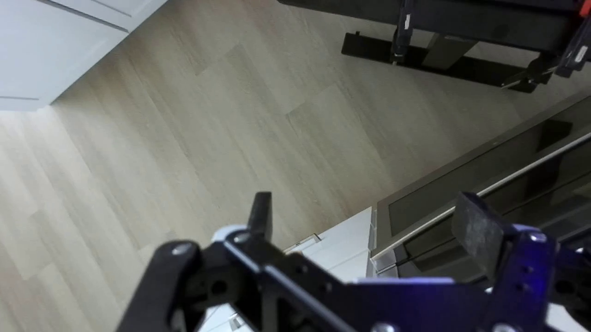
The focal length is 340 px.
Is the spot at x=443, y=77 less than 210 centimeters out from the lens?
yes
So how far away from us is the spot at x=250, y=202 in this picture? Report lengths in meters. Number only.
1.385
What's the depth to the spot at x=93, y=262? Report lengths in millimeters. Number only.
1604
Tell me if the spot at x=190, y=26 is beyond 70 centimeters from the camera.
yes
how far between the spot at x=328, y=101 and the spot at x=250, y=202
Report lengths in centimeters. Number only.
51.2
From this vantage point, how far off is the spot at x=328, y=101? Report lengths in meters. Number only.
1.272
